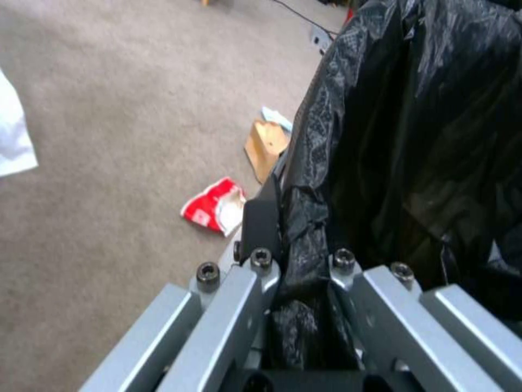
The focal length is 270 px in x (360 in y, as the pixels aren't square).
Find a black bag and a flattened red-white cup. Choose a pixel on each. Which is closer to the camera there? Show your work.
Black bag: pixel (414, 136), depth ~ 17.4 cm
Flattened red-white cup: pixel (217, 205), depth ~ 60.5 cm
Compare the depths: 17.4 < 60.5
Closer: black bag
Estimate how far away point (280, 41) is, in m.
1.679
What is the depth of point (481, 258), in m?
0.193
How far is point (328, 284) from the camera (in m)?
0.098
